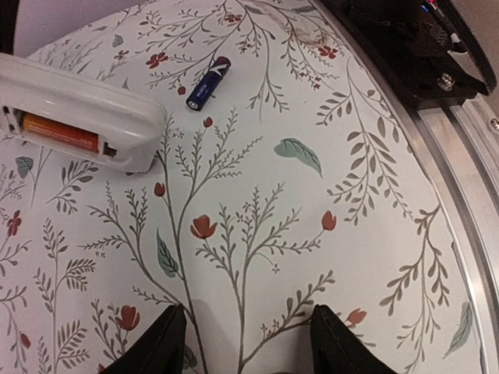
Along the tool's up/down axis, how far is the orange battery at (83, 139) from the gripper's pointing line (centimetres)?
=> Up by 6.2 cm
Relative to the gripper, where exactly is the dark battery at (196, 100): left/right, above/below, ahead/behind (centimetres)?
=> Left by 3.0 cm, then up by 6.8 cm, then forward by 9.1 cm
If I wanted my jaws lined up with the orange battery at (83, 139), how far would I slide sideways (centimetres)?
=> Left by 7.2 cm
Does the TCP fall short of the orange battery at (83, 139) after 2 cm along its heading?
=> Yes
